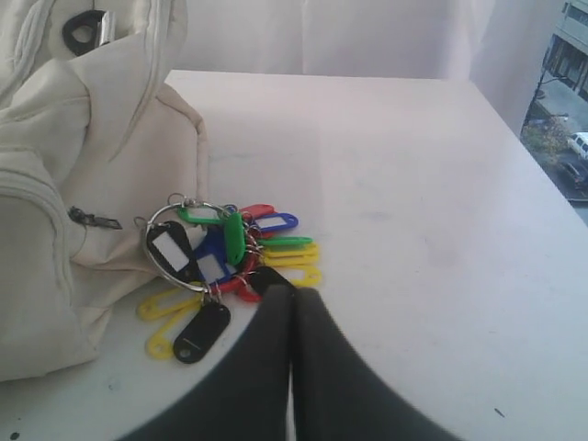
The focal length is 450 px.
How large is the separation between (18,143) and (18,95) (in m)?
0.03

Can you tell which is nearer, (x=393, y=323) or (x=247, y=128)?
(x=393, y=323)

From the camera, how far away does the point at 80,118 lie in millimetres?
229

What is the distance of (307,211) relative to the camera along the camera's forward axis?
0.42 metres

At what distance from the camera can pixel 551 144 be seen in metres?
1.88

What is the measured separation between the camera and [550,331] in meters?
0.31

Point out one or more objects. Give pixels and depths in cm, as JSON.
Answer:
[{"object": "key tags", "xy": [225, 263], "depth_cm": 35.4}]

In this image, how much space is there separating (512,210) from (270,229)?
0.745ft

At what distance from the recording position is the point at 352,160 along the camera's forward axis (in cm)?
49.4

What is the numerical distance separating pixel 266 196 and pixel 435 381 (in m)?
0.23

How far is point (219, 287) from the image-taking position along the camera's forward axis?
0.33m

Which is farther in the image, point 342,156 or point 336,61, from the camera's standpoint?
point 336,61

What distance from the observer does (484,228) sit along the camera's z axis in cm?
40.3

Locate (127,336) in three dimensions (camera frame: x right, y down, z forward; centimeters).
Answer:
(-11.1, 9.0, 30.5)

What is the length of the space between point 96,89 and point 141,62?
0.134 feet

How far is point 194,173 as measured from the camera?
1.381 feet

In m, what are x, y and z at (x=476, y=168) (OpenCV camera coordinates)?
(0.195, -0.036, 0.484)
